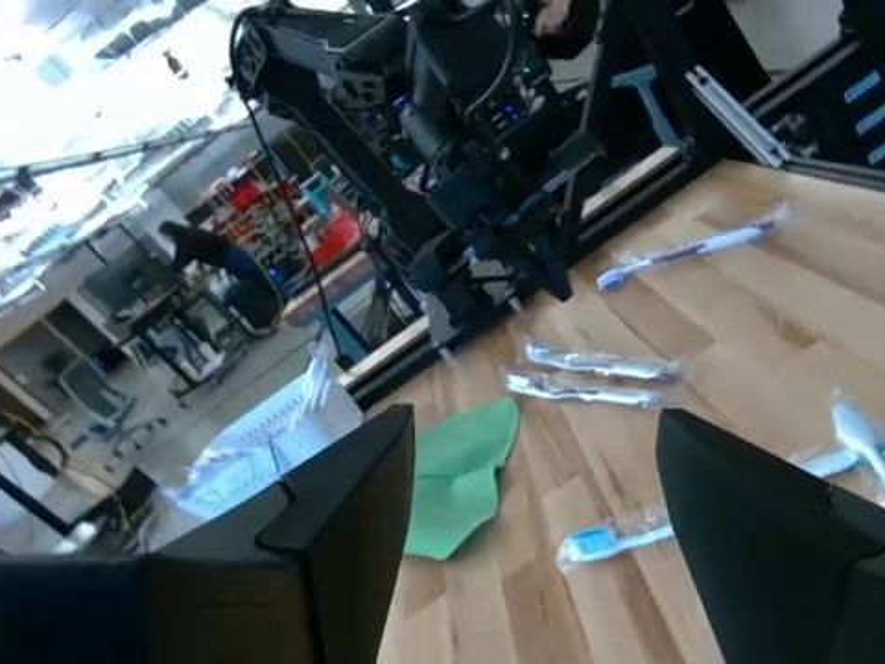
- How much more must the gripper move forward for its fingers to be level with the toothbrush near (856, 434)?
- 17 cm.
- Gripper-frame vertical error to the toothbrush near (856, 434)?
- Down: 9 cm.
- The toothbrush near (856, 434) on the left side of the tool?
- Nope.
